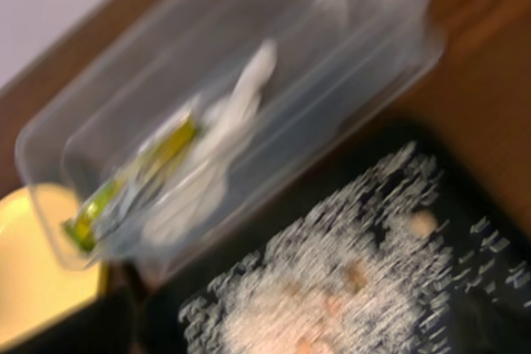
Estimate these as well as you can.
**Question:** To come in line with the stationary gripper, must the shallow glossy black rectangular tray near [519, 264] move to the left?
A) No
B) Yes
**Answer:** B) Yes

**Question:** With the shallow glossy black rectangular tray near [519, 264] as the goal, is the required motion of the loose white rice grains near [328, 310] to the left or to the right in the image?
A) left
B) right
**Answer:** B) right

